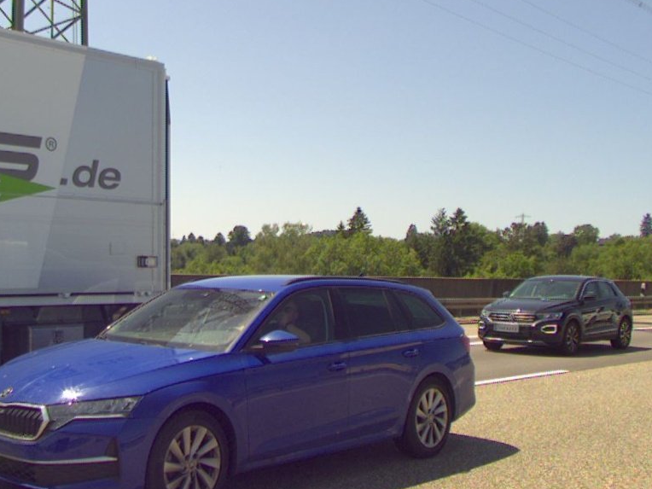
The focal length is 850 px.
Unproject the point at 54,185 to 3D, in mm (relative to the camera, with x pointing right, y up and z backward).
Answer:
(-2651, 560, -7984)

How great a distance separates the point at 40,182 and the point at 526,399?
627 centimetres

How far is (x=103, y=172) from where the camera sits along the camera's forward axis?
27.4 feet

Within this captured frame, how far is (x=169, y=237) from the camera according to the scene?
353 inches

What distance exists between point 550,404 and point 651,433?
1804 mm

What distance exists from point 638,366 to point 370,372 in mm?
10016

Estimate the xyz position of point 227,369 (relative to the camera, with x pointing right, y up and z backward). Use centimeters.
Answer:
(-63, -77, -537)

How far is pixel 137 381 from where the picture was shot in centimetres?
493

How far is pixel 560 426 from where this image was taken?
8.88 metres

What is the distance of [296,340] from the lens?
641cm

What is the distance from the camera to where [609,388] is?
1203 centimetres

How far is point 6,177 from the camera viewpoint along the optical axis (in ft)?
24.5

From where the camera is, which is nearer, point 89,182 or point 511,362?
point 89,182

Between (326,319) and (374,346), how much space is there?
1.38 ft

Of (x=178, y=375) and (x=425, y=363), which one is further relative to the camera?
(x=425, y=363)

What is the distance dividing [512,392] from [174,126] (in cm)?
547

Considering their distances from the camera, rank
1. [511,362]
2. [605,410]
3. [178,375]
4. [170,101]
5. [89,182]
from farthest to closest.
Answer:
1. [511,362]
2. [605,410]
3. [170,101]
4. [89,182]
5. [178,375]

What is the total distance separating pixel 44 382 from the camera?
505cm

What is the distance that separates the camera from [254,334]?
18.8 ft

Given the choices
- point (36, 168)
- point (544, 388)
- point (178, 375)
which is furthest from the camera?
point (544, 388)

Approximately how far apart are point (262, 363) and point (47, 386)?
4.64ft

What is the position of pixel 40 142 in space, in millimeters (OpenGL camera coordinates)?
(-2726, 950, -7808)
